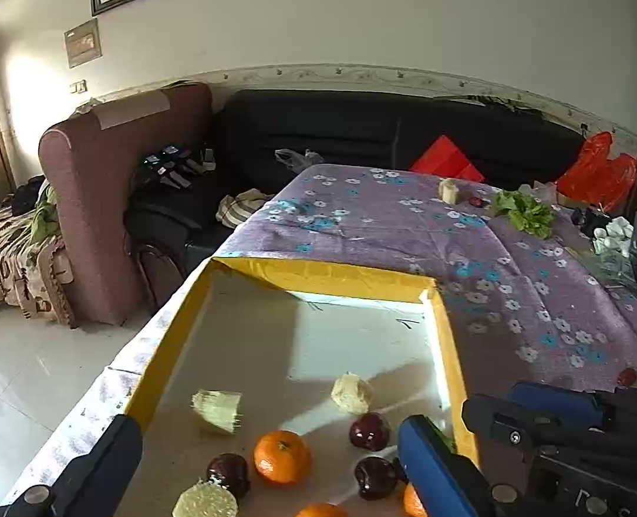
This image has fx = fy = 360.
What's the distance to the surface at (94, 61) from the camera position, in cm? I'd estimate 176.7 cm.
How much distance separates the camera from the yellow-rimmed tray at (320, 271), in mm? The camera is 361 mm from the yellow-rimmed tray at (320, 271).
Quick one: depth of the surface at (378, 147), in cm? Estimated at 151.7 cm.
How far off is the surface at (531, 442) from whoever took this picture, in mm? Close to 102 mm.
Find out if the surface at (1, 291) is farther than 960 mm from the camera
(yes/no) yes
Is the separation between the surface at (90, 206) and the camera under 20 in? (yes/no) no
